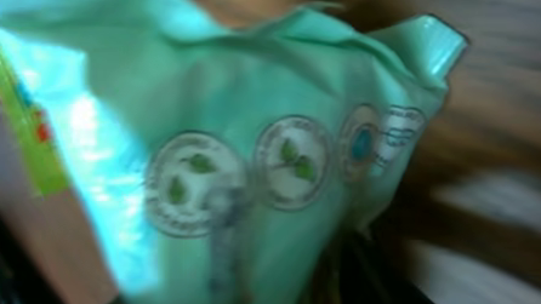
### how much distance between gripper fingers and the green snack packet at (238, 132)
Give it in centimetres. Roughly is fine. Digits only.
5

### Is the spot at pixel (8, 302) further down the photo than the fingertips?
yes

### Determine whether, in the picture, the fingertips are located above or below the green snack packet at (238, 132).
below

